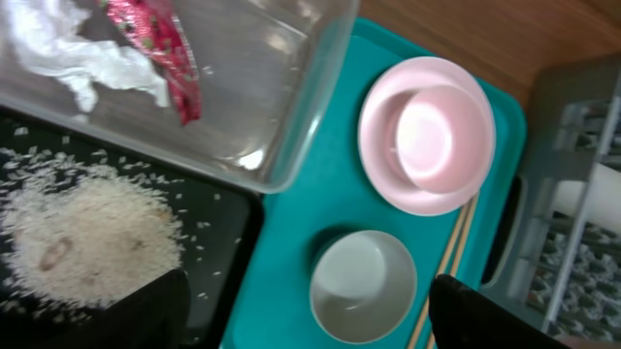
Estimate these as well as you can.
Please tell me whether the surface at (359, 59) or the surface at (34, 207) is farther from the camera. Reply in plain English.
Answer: Farther: the surface at (359, 59)
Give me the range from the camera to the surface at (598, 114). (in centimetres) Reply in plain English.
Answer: It's 35.5 centimetres away.
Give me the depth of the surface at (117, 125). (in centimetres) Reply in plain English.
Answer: The depth is 29.5 centimetres.
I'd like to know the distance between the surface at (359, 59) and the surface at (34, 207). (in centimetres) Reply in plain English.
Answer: ~35.4 centimetres
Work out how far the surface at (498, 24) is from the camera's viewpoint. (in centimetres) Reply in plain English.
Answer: Close to 42.0 centimetres.
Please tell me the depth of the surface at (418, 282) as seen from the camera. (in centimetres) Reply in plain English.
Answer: Roughly 39.8 centimetres.
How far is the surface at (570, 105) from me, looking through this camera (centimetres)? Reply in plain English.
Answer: Roughly 38.6 centimetres.
